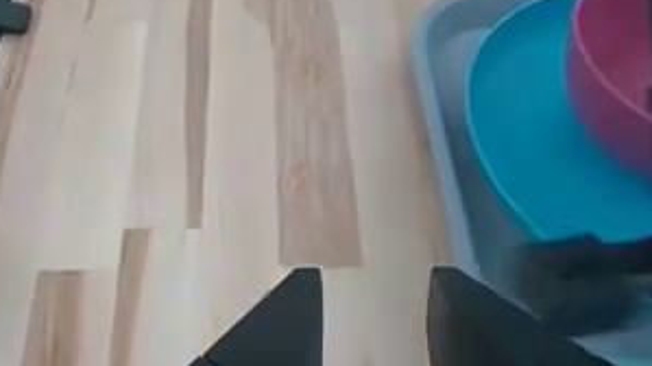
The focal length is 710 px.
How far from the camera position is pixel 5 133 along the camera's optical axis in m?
0.433

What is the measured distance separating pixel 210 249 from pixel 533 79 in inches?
9.75

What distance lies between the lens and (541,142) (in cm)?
45.6

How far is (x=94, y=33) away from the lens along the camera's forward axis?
0.490 metres

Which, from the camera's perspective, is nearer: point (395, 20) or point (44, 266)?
point (44, 266)

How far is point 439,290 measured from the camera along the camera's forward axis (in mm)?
99

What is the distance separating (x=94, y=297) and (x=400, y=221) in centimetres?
17.7

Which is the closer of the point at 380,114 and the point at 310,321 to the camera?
the point at 310,321

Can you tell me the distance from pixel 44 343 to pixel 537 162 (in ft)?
1.000

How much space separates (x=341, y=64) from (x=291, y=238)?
0.145 meters

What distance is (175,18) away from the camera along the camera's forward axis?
1.659 feet

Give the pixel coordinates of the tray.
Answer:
(448, 103)

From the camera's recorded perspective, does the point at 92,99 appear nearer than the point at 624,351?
No

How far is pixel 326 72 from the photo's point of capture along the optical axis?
1.597 feet

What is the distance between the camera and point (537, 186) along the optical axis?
0.434 meters

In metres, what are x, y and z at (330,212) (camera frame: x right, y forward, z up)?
(0.002, 0.421, -0.017)

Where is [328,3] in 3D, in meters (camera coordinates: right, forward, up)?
(0.001, 0.529, 0.135)

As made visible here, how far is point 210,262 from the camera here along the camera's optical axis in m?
0.395

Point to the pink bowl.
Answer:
(622,70)
